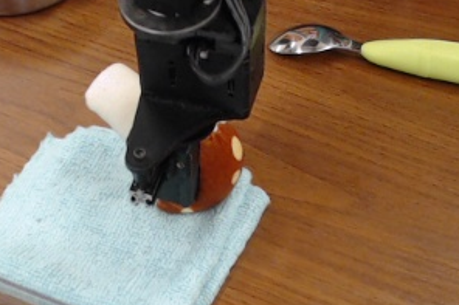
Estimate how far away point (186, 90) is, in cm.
38.2
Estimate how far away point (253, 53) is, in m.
0.36
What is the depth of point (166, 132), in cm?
37.8
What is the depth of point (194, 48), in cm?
36.1
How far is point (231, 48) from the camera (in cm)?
35.5
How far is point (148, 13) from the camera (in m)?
0.36
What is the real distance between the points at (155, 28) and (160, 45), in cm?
1.5
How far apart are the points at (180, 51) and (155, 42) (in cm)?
1.0
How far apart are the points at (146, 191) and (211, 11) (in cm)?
7.9
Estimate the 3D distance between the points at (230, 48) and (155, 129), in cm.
4.9
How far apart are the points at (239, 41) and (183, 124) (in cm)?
4.7
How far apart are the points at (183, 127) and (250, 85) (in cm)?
3.2
